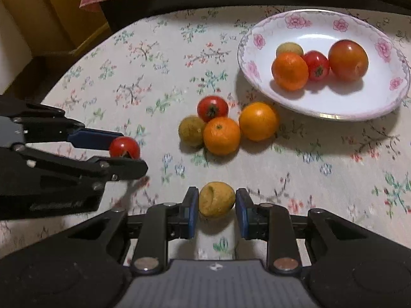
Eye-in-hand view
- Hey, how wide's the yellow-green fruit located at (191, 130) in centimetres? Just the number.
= 2.2
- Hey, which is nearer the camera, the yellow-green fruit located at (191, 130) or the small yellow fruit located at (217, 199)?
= small yellow fruit
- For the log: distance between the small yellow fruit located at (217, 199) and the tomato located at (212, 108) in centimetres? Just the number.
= 9.3
